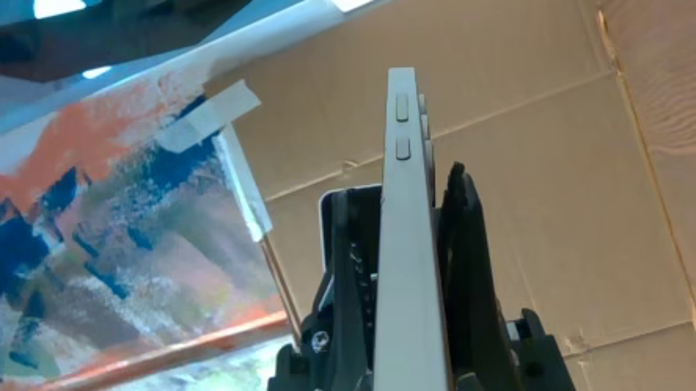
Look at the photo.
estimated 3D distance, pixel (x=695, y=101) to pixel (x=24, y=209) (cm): 101.7
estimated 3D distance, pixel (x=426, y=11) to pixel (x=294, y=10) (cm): 19.5
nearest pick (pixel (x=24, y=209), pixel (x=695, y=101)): pixel (x=695, y=101)
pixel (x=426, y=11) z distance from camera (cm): 73.0
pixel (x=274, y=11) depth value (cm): 78.5
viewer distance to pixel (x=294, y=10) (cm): 77.7
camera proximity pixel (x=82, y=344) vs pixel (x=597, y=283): pixel (x=597, y=283)
